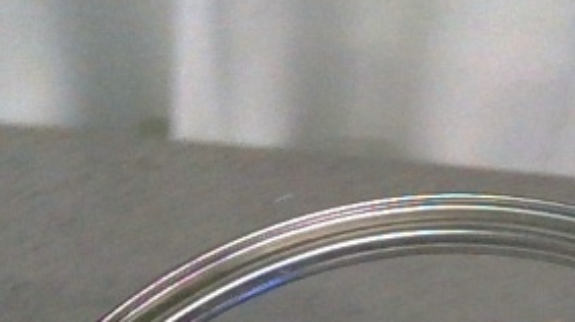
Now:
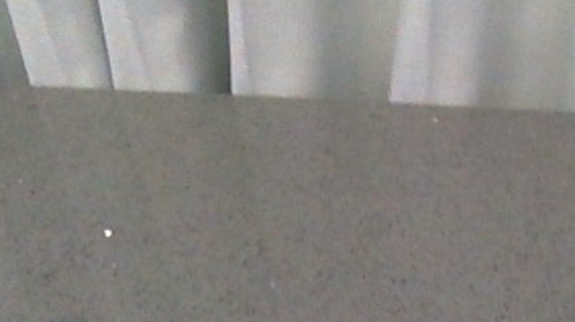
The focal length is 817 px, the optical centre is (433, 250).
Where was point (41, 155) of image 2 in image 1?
out of view
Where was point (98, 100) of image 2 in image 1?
out of view
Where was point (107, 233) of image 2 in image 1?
out of view
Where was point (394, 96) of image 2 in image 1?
[176, 127]
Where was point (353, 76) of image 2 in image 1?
[123, 98]
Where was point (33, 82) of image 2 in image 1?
out of view
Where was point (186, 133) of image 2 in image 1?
out of view
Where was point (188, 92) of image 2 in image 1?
out of view
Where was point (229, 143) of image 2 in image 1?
out of view
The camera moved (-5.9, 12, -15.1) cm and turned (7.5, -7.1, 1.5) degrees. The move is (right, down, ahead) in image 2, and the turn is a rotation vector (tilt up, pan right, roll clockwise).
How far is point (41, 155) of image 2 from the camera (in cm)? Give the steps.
Same point in image 1: out of view, so can't triangulate
Depth by eye ≈ 59.1 cm
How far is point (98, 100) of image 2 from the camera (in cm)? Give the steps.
Same point in image 1: out of view, so can't triangulate
Depth by eye ≈ 66.6 cm
